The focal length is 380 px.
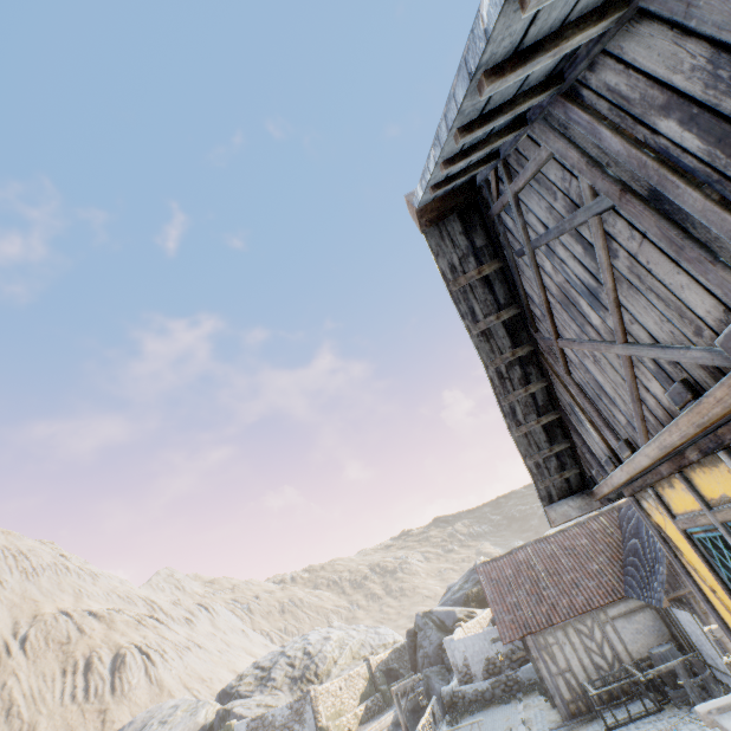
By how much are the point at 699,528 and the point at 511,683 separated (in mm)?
22875

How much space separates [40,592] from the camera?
67980mm

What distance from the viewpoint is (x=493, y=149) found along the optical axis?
113 inches

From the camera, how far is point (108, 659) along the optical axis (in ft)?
170

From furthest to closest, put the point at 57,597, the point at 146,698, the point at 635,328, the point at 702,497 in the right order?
the point at 57,597
the point at 146,698
the point at 702,497
the point at 635,328

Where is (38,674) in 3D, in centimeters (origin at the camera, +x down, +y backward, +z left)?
(3973, -4883, 4196)

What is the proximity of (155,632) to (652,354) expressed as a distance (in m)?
82.7

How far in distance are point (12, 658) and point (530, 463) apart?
77.1 metres

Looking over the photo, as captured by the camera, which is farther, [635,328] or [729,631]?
[729,631]

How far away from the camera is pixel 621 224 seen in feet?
6.84

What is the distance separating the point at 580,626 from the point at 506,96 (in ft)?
64.9

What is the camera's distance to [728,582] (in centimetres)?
329

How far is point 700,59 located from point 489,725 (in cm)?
2403

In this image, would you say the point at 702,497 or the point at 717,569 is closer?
the point at 702,497

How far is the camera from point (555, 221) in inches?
107

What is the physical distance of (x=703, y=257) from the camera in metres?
1.64

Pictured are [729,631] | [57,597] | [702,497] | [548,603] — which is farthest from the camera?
[57,597]

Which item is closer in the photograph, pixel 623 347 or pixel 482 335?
pixel 623 347

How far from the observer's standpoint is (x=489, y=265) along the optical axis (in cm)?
404

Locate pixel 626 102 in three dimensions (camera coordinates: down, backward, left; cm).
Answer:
(-118, -169, -117)

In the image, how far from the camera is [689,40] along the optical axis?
1331 millimetres

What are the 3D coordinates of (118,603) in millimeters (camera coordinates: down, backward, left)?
(46672, -74354, 48216)

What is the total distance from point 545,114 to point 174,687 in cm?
6974
